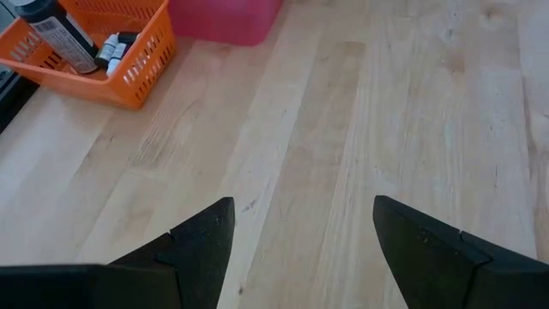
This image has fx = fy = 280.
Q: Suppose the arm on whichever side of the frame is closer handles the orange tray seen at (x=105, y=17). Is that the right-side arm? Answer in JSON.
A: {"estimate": "no"}
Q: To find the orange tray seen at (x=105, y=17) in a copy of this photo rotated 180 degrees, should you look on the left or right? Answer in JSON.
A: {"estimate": "right"}
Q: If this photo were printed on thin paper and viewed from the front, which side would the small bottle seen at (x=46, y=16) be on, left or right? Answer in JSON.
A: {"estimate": "left"}
